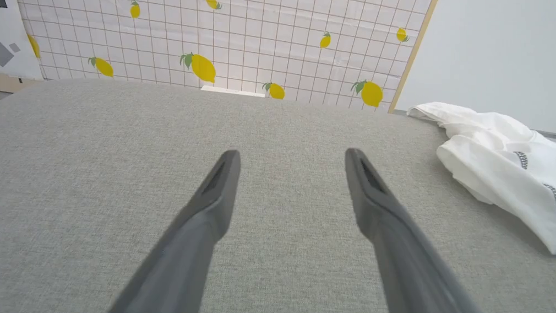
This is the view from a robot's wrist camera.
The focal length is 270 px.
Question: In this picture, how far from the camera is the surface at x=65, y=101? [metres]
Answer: About 0.348 m.

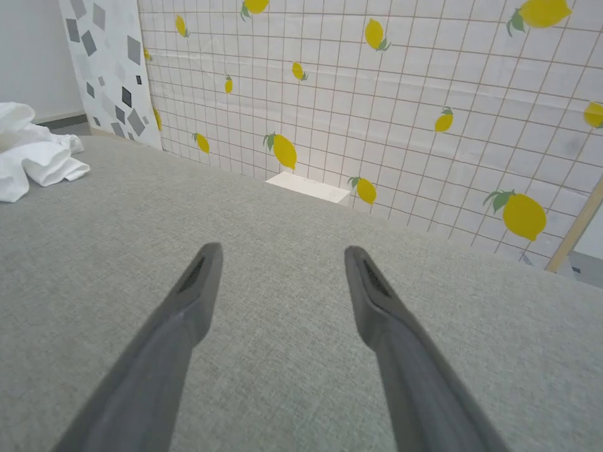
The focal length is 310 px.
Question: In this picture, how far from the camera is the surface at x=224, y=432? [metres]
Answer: About 0.119 m.

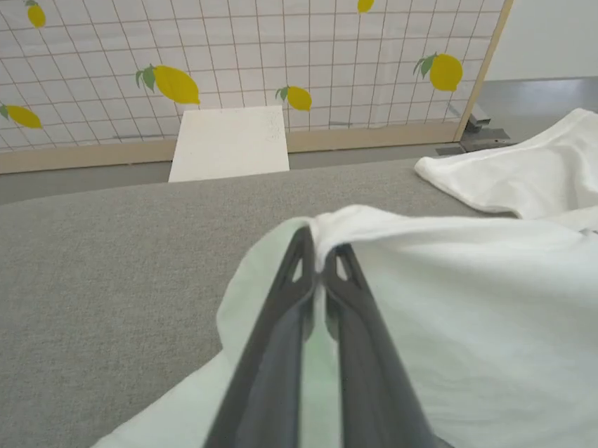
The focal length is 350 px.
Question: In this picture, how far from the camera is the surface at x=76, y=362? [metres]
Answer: About 0.208 m.

